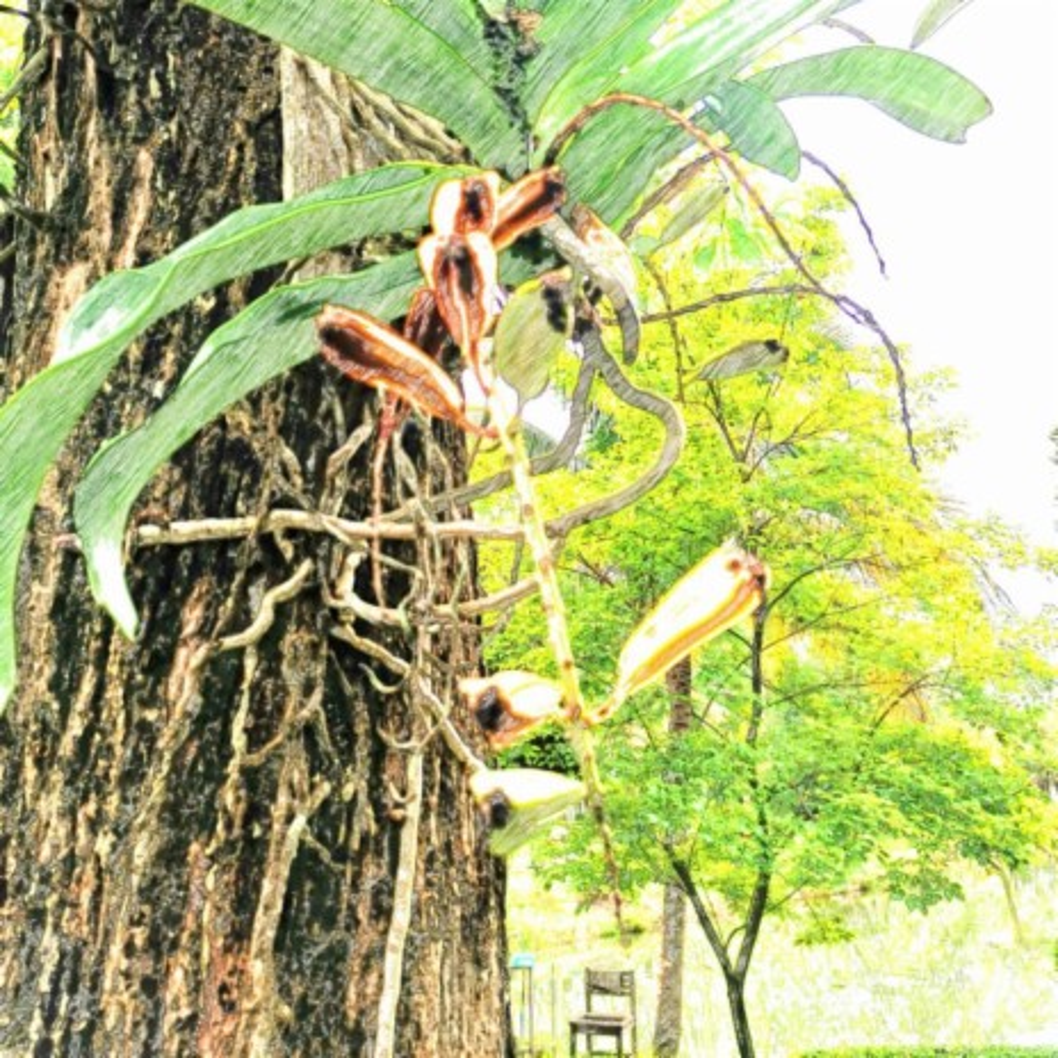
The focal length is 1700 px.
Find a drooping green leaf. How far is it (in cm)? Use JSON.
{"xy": [220, 391], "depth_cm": 54.5}
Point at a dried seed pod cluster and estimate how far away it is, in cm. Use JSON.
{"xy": [445, 295], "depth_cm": 44.2}
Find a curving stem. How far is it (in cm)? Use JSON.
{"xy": [555, 619], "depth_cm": 39.9}
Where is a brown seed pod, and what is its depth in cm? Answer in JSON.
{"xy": [689, 619], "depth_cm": 45.3}
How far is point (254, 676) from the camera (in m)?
0.65
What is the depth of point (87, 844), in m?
0.64
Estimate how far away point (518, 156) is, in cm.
56.3
